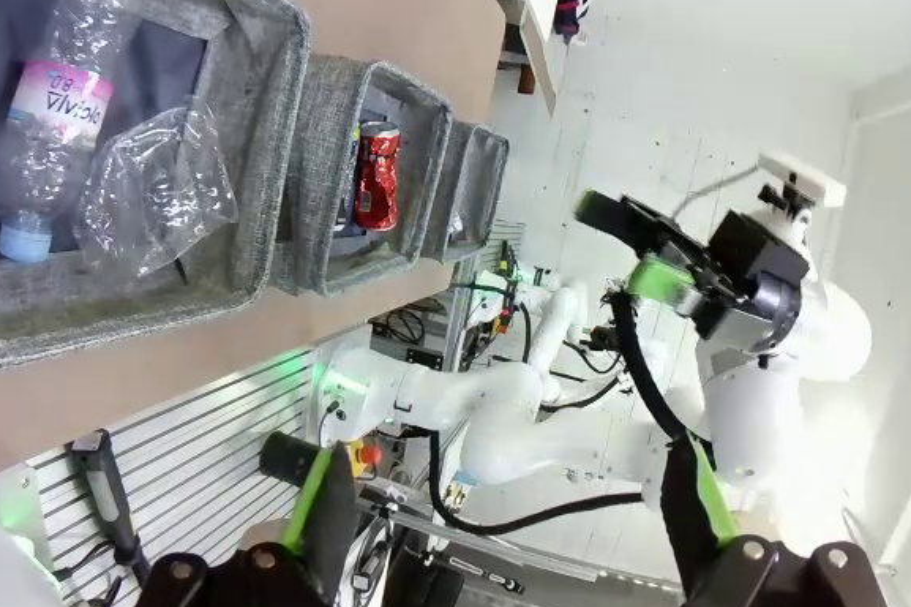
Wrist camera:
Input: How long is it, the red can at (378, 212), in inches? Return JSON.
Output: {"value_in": 5.1}
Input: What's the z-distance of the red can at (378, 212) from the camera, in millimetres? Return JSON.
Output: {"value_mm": 676}
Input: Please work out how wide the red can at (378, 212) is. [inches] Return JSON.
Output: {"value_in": 1.8}
